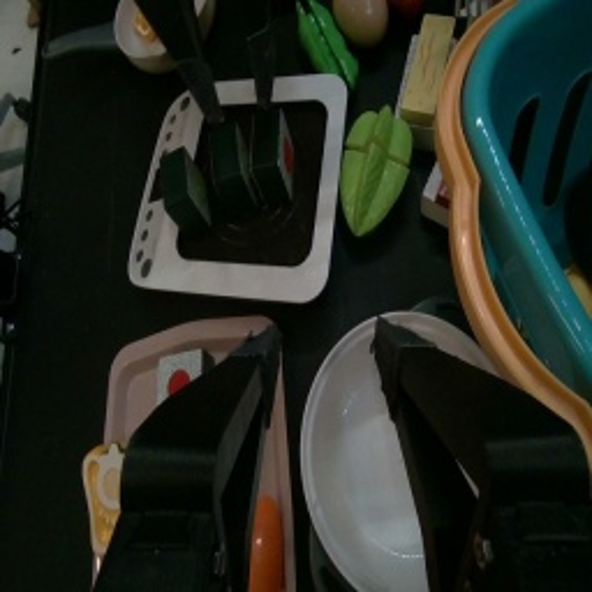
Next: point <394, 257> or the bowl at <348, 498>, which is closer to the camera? The bowl at <348, 498> is closest.
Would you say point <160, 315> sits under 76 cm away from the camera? Yes.
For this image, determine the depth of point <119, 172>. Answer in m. About 0.411 m.
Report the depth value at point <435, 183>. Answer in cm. 29.6 cm, roughly.
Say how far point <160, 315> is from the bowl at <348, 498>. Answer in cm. That's roughly 21.1 cm.
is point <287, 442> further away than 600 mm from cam No.
